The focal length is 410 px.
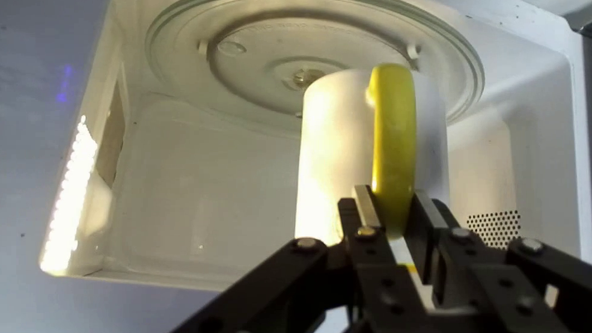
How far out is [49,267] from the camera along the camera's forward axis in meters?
0.162

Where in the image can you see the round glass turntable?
(267, 44)

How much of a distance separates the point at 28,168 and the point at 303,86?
240 mm

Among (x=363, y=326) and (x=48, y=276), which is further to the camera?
(x=48, y=276)

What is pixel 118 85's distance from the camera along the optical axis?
0.829 ft

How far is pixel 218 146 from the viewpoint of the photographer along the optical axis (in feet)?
1.520

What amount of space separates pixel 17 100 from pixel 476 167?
0.333 m

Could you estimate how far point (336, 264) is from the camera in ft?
0.395

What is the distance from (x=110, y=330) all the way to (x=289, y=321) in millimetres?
85

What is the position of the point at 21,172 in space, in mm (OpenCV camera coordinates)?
(-100, 2, 154)

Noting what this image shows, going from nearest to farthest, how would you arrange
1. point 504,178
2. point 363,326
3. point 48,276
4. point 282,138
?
point 363,326, point 48,276, point 504,178, point 282,138

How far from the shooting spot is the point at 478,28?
10.31 inches

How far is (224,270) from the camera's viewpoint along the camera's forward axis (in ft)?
1.497

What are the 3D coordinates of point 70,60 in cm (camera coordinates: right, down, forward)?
(-9.0, -4.3, 16.8)

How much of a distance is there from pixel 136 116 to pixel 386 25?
27.3 centimetres

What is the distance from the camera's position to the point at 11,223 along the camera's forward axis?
15.0cm

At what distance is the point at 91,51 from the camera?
6.75 inches

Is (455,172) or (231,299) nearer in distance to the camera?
(231,299)

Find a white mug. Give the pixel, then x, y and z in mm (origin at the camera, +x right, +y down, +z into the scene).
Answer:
(332, 146), at (17, -9, 184)
